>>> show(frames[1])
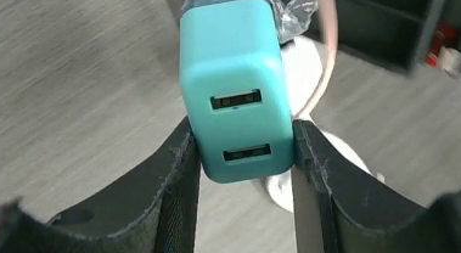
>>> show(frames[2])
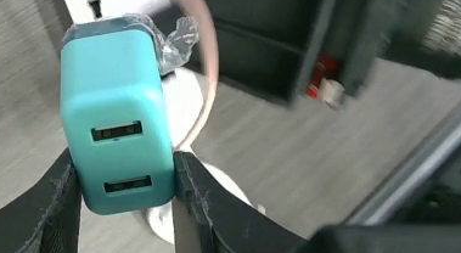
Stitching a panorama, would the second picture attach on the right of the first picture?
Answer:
yes
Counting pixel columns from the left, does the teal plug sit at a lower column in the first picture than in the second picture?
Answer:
no
